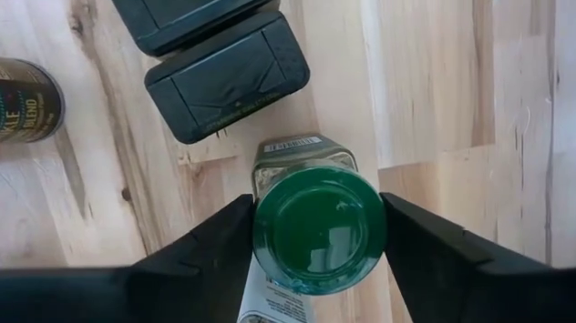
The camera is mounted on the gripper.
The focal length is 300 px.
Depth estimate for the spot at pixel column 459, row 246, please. About 6.6 cm from the camera.
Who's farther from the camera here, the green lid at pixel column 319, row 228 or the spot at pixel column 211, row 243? The green lid at pixel column 319, row 228.
